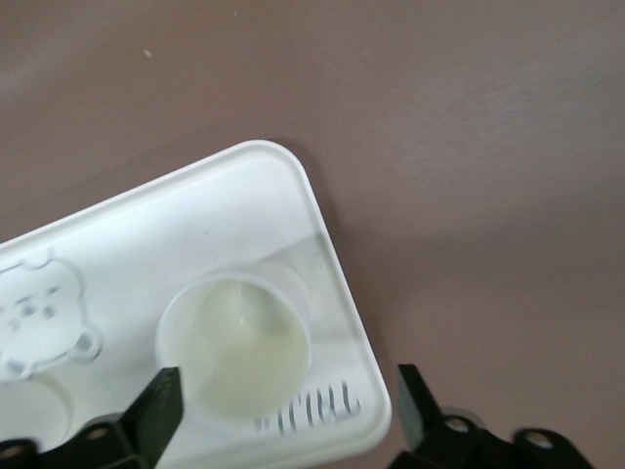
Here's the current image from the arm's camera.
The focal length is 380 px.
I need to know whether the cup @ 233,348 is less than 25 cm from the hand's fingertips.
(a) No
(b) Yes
(b) Yes
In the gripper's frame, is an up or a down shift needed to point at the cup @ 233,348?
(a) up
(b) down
(b) down
